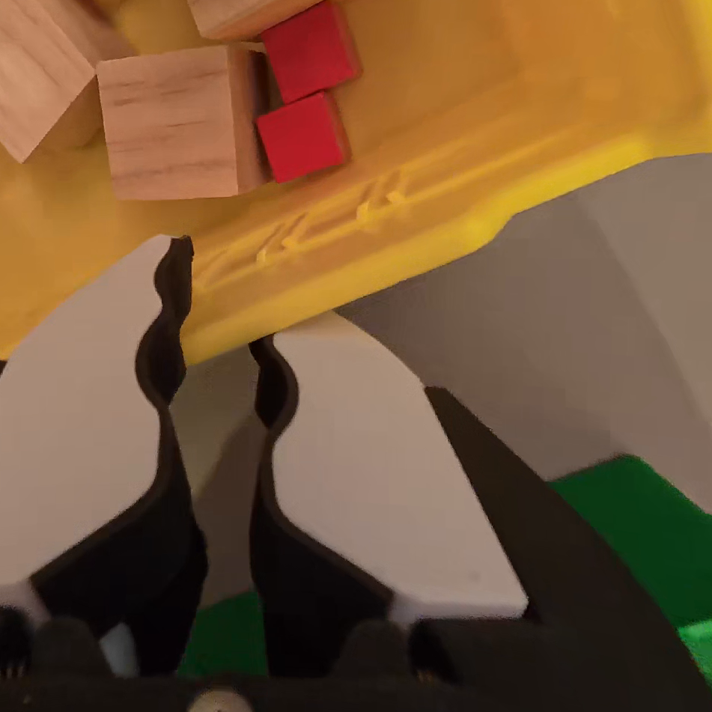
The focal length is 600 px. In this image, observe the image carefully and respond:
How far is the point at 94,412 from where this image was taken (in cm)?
7.9

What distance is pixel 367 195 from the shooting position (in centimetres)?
13.4

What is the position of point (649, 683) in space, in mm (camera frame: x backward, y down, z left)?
(-67, 30, -25)

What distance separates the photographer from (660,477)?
0.22m

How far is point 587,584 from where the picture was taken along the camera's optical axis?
0.245 ft

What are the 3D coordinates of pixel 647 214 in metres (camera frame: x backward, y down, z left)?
(-0.221, -0.048, -0.089)

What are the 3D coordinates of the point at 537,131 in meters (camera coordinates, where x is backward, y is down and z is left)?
(-0.119, -0.042, -0.031)

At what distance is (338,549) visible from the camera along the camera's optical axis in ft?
0.23

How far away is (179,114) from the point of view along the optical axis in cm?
14.9

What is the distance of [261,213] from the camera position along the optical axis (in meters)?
0.17

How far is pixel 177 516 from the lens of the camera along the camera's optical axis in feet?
0.25

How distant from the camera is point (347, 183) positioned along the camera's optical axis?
15.3cm
